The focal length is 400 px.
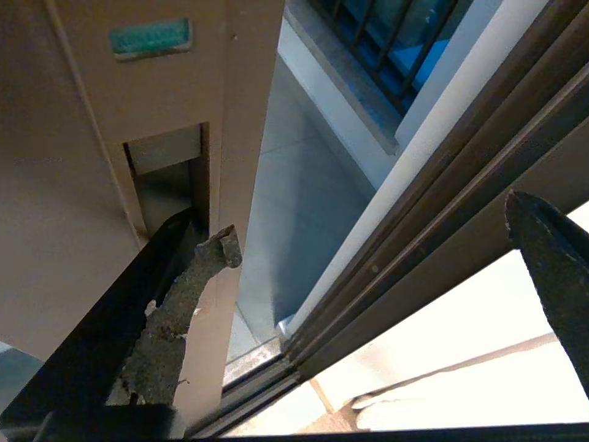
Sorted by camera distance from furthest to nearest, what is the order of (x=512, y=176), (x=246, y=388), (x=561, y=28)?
(x=246, y=388) → (x=512, y=176) → (x=561, y=28)

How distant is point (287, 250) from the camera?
1281 mm

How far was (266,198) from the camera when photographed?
1.334 m

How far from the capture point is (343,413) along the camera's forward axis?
1.088 meters

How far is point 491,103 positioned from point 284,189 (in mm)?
1100

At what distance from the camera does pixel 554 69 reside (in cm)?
23.1

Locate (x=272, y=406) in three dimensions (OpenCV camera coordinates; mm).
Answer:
(-56, 499, 1073)

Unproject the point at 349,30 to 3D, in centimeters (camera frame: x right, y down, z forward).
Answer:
(17.7, -60.6, 125.0)

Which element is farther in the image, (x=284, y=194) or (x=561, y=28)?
(x=284, y=194)

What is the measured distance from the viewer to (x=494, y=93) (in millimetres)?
267

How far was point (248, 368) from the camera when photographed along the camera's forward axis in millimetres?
1122

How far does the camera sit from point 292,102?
150.9cm

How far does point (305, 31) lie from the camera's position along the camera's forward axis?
1257 millimetres

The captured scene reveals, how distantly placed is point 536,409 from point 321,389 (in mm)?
655

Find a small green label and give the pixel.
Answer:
[150, 38]

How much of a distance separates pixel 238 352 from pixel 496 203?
36.83 inches

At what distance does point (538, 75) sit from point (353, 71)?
1.051 metres

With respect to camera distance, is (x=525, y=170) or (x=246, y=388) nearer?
(x=525, y=170)
